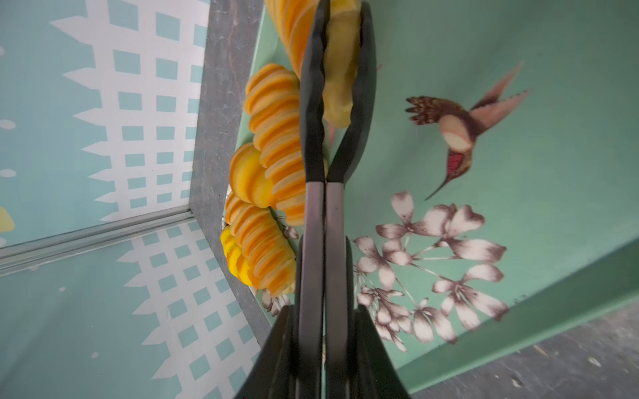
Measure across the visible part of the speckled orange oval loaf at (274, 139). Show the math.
True size: about 12.9 cm
Endpoints: (269, 64), (279, 209)
Size in the image = sqrt((279 - 269)^2 + (209 - 64)^2) = 145 px
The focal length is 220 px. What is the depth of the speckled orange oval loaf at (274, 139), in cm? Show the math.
Depth = focal length * true size / size in the image = 220 * 12.9 / 145 = 19.6 cm
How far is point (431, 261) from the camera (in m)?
0.167
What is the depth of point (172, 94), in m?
0.399
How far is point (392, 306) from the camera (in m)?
0.199
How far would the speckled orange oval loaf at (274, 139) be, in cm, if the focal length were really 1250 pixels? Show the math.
Depth = focal length * true size / size in the image = 1250 * 12.9 / 145 = 111.2 cm
